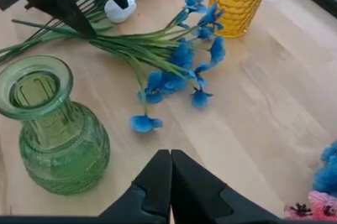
Operator: How far is it, along the gripper's heading, from the fingertips to the white bud near (119, 11)? Round it.
Robot: 12 inches
Operator: How far do I shift left or right to line up with the white bud near (119, 11)? Round it.
Robot: 2 inches left
Operator: Compute the distance between the fingertips and the green vase near (53, 128). Round it.
Robot: 4 inches
